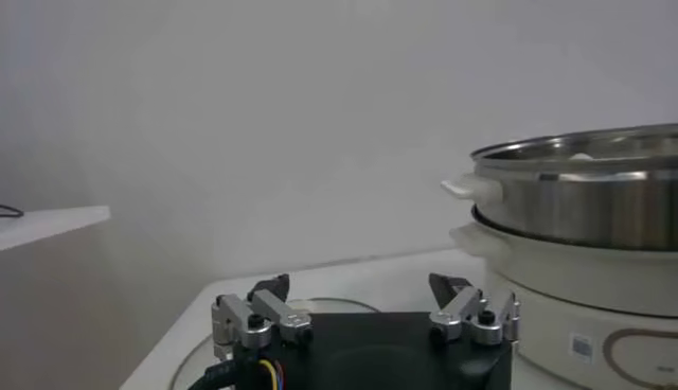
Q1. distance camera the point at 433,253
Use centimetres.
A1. 71.3cm

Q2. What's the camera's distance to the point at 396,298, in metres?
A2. 0.552m

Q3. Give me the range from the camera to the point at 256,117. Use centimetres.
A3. 66.6cm

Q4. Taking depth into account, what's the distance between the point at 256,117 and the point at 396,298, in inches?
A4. 16.4in

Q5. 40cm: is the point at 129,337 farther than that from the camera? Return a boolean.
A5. true

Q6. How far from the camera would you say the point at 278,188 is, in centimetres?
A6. 69.5cm

